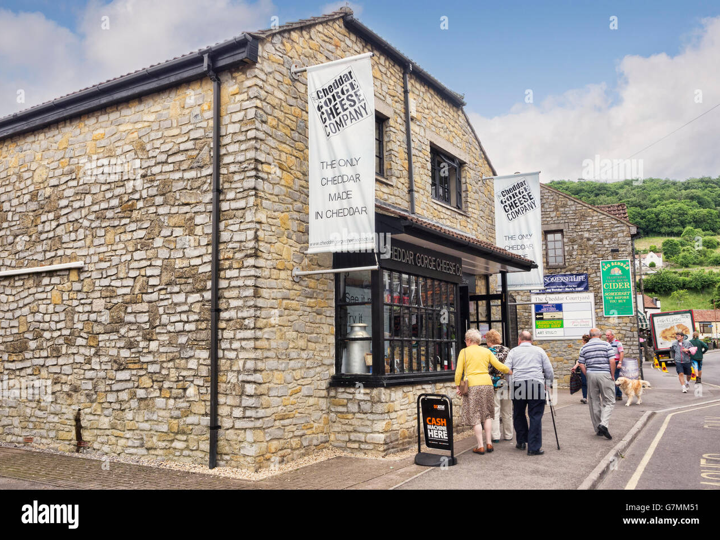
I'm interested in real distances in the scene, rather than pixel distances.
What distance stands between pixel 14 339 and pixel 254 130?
20.8 ft

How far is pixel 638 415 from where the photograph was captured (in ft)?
40.4

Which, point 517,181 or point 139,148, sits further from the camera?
point 517,181

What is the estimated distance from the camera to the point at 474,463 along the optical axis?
25.1 ft

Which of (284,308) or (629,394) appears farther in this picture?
(629,394)

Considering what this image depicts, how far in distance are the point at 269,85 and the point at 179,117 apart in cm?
157

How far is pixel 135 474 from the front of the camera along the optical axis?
762cm

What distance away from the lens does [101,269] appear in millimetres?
9385

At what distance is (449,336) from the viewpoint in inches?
423

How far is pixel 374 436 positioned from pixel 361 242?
114 inches

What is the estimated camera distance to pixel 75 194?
9878 mm

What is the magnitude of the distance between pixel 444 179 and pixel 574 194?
116 ft

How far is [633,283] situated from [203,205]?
59.6 ft

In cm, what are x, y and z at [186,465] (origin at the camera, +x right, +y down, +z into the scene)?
(-244, 274, 801)

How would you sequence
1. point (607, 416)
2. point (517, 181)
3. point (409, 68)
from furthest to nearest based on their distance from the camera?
point (517, 181) > point (409, 68) > point (607, 416)

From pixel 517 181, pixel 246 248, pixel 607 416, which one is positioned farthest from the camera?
pixel 517 181

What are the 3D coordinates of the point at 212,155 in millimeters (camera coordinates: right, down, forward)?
(-2143, -1663, 8290)

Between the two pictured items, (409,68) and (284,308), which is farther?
(409,68)

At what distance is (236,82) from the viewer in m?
8.24

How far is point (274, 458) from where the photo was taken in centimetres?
768

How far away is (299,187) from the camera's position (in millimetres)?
8680

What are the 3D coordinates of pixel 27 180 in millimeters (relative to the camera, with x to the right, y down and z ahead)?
(-6212, -1674, 10667)
